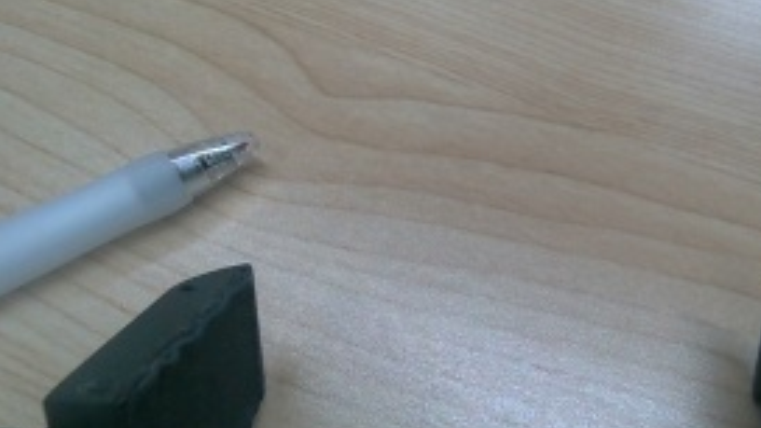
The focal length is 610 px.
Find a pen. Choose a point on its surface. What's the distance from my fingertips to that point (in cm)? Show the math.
Where the fingertips would meet: pixel (503, 297), depth ≈ 11.2 cm
Pen: pixel (60, 241), depth ≈ 10.7 cm
Ahead = object depth - fingertip depth = 10.7 - 11.2 = -0.5 cm
Right of the fingertips ≈ -7.9 cm
Down from the fingertips ≈ -1.0 cm
Distance = √(ahead² + right² + down²) = √((-0.5)² + (-7.9)² + (-1.0)²) = 8.0 cm
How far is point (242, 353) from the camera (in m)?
0.081
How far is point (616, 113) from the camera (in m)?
0.130
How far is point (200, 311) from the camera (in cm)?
7.4
